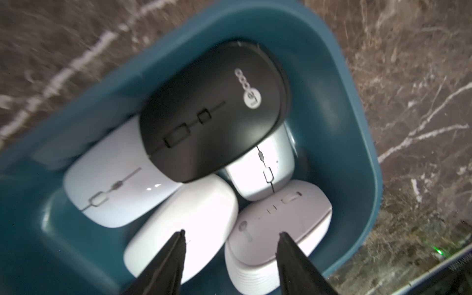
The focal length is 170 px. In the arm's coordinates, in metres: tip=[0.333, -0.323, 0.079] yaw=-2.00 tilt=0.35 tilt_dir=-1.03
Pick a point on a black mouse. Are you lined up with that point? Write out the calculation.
Black mouse: pixel (214, 115)
Spot straight below the gripper: (221, 207)
Error right in the image ≈ -0.008 m
Error up in the image ≈ 0.067 m
Image right, in the arm's axes = (cos(yaw), sin(yaw)) = (cos(-2.00), sin(-2.00)) = (-0.416, -0.909)
Image up, in the arm's axes = (-sin(yaw), cos(yaw)) = (0.909, -0.416)
Move = error right · image right + error up · image up = -0.008 · (-0.416, -0.909) + 0.067 · (0.909, -0.416) = (0.064, -0.021) m
Target = tip + move = (0.333, -0.323) + (0.064, -0.021) = (0.397, -0.344) m
Length of the move = √(0.064² + (-0.021)²) = 0.067 m
Lined up (within 0.02 m)? 0.067 ≥ 0.02, so no
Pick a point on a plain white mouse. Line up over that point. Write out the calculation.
Plain white mouse: pixel (193, 217)
Spot straight below the gripper: (221, 207)
Error right in the image ≈ -0.021 m
Error up in the image ≈ -0.004 m
Image right, in the arm's axes = (cos(yaw), sin(yaw)) = (cos(-2.00), sin(-2.00)) = (-0.416, -0.909)
Image up, in the arm's axes = (-sin(yaw), cos(yaw)) = (0.909, -0.416)
Move = error right · image right + error up · image up = -0.021 · (-0.416, -0.909) + (-0.004) · (0.909, -0.416) = (0.005, 0.021) m
Target = tip + move = (0.333, -0.323) + (0.005, 0.021) = (0.338, -0.302) m
Length of the move = √(0.005² + 0.021²) = 0.022 m
Already lined up (within 0.02 m)? 0.022 ≥ 0.02, so no
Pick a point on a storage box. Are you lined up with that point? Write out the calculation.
Storage box: pixel (331, 107)
Spot straight below the gripper: (221, 207)
Error right in the image ≈ 0.064 m
Error up in the image ≈ 0.071 m
Image right, in the arm's axes = (cos(yaw), sin(yaw)) = (cos(-2.00), sin(-2.00)) = (-0.416, -0.909)
Image up, in the arm's axes = (-sin(yaw), cos(yaw)) = (0.909, -0.416)
Move = error right · image right + error up · image up = 0.064 · (-0.416, -0.909) + 0.071 · (0.909, -0.416) = (0.038, -0.088) m
Target = tip + move = (0.333, -0.323) + (0.038, -0.088) = (0.371, -0.411) m
Length of the move = √(0.038² + (-0.088)²) = 0.096 m
Lined up (within 0.02 m)? 0.096 ≥ 0.02, so no
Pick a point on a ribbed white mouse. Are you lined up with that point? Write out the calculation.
Ribbed white mouse: pixel (294, 212)
Spot straight below the gripper: (221, 207)
Error right in the image ≈ 0.055 m
Error up in the image ≈ -0.001 m
Image right, in the arm's axes = (cos(yaw), sin(yaw)) = (cos(-2.00), sin(-2.00)) = (-0.416, -0.909)
Image up, in the arm's axes = (-sin(yaw), cos(yaw)) = (0.909, -0.416)
Move = error right · image right + error up · image up = 0.055 · (-0.416, -0.909) + (-0.001) · (0.909, -0.416) = (-0.024, -0.050) m
Target = tip + move = (0.333, -0.323) + (-0.024, -0.050) = (0.309, -0.373) m
Length of the move = √((-0.024)² + (-0.050)²) = 0.055 m
Lined up (within 0.02 m)? 0.055 ≥ 0.02, so no
